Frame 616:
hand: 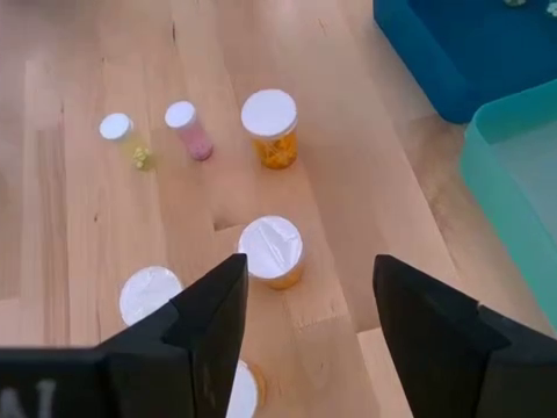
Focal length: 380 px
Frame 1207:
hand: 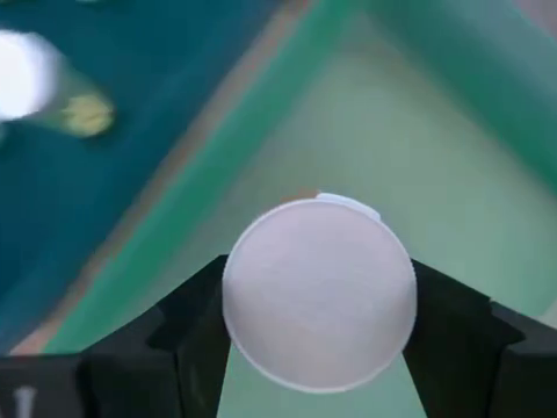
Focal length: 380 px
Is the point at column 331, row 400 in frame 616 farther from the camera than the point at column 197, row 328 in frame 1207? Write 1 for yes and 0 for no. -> 1
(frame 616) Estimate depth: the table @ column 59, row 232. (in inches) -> 14.3 inches
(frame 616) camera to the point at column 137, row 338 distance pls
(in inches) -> 2.4 inches
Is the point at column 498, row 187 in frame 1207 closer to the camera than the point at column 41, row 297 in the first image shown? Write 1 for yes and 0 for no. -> 1
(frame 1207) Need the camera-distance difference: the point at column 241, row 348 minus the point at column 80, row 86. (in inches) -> -2.9 inches
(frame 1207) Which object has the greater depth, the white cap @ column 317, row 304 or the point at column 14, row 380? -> the white cap @ column 317, row 304
